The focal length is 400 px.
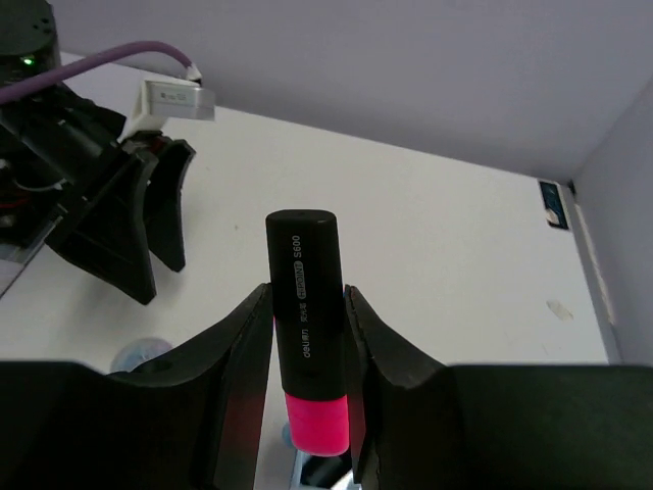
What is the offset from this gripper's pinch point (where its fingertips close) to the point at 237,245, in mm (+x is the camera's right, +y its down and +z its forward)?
(-109, -24, 363)

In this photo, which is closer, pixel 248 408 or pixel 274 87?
pixel 248 408

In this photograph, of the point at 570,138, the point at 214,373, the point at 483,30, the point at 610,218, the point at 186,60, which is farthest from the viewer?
the point at 570,138

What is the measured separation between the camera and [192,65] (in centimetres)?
30.2

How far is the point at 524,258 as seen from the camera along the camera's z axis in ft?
1.869

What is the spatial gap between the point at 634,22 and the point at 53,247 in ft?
2.381

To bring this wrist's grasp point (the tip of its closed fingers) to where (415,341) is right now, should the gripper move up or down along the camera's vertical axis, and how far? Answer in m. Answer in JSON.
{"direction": "down", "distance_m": 0.089}

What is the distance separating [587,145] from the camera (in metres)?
0.675

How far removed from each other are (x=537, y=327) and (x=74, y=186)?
0.518 meters

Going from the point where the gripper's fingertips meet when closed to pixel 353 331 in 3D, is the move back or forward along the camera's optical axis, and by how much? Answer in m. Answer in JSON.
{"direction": "back", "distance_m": 0.049}

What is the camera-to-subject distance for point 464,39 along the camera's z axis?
58.2cm

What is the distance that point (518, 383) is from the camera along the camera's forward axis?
0.033m

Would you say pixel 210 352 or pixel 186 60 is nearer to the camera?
pixel 210 352

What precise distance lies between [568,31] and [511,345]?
0.442 meters

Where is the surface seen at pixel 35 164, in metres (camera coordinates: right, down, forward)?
(-0.346, -0.102, 0.468)

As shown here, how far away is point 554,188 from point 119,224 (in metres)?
0.670

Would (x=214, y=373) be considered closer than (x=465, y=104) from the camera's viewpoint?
Yes

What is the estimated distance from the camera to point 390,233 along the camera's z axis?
56.1cm

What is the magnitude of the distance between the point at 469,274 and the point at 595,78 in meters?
0.362

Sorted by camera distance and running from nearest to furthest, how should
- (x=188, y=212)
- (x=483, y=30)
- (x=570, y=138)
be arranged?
(x=188, y=212), (x=483, y=30), (x=570, y=138)

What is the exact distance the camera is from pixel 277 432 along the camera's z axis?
1.261 feet

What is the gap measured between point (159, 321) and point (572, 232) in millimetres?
612

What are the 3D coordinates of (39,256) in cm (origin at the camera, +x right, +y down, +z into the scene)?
(-33.6, 0.7, 46.1)

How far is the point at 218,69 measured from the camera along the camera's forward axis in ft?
2.254

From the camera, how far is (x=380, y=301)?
49.2 cm

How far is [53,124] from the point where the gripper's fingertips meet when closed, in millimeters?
268

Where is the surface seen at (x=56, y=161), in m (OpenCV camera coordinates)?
(-0.206, -0.068, 0.302)
